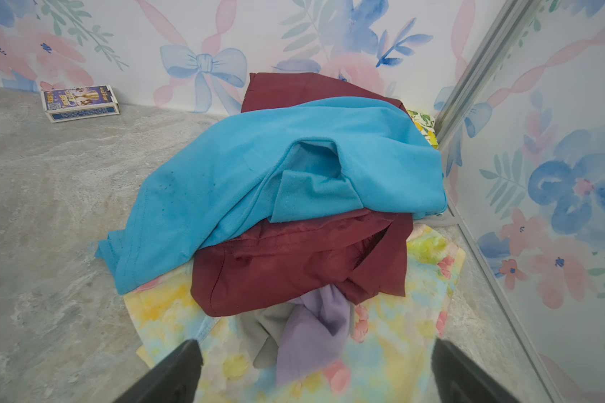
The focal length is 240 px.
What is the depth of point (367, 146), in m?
0.25
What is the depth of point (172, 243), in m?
0.26
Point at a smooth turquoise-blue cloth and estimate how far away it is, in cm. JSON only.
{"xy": [338, 155], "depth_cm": 17.7}
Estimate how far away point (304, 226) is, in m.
0.21
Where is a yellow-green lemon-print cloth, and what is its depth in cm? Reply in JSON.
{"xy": [367, 391], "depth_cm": 24.4}
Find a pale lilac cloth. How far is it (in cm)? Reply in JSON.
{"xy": [317, 328], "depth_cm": 21.6}
